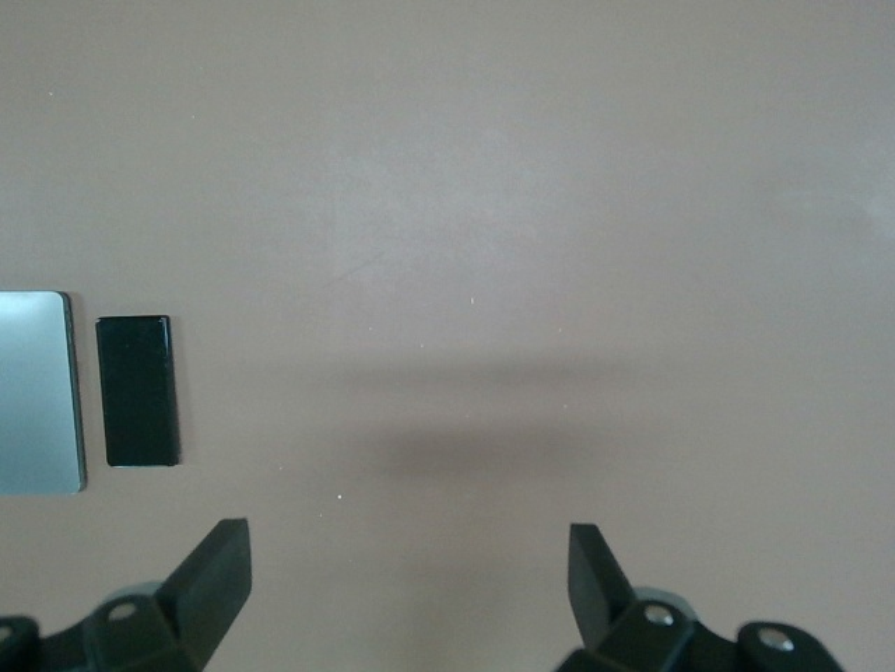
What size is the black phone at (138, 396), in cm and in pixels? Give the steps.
Physical span ≈ 15.5 cm
Edges: (132, 317), (144, 465)
Apparent span = √((144 − 132)² + (465 − 317)²) = 148 px
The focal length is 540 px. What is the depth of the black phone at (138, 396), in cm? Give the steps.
Depth = focal length × physical span / apparent span = 540 × 15.5 / 148 = 56.6 cm
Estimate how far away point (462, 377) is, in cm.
56.3
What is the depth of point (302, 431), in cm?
56.7
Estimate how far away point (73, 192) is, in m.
0.539
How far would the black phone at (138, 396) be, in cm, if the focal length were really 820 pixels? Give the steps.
Depth = focal length × physical span / apparent span = 820 × 15.5 / 148 = 85.9 cm
